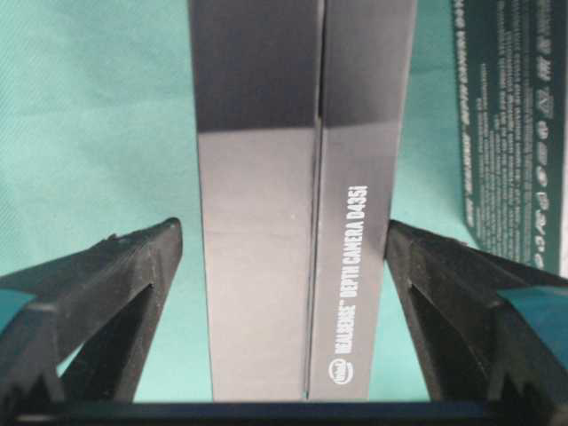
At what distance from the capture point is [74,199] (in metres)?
0.247

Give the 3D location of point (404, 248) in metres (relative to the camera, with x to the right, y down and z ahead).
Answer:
(0.032, 0.010, 0.142)

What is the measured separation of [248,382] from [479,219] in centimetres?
13.3

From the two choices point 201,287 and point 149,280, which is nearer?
point 149,280

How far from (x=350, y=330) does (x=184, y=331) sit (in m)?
0.148

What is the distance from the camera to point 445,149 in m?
0.250

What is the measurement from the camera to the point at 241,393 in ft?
0.551

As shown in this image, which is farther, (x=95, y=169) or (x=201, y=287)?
(x=201, y=287)

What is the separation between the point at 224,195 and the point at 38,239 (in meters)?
0.152

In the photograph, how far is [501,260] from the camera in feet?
0.401

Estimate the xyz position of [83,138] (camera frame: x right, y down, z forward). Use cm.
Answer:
(-8.0, -2.9, 23.4)

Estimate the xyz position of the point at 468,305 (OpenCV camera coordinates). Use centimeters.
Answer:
(3.5, 1.8, 10.4)

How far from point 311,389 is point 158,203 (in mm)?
118

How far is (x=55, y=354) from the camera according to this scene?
9.3 cm

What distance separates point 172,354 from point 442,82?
0.188 m

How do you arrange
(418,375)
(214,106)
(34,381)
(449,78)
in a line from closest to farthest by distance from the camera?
(34,381) → (214,106) → (449,78) → (418,375)

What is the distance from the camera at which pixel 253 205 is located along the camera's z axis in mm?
140

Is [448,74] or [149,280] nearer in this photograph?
[149,280]

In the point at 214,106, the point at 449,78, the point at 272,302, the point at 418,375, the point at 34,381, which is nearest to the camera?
the point at 34,381

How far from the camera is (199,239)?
10.28 inches

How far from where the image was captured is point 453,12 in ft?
0.715

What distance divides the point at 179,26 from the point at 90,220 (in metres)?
0.096

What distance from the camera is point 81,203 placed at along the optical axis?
0.249 m
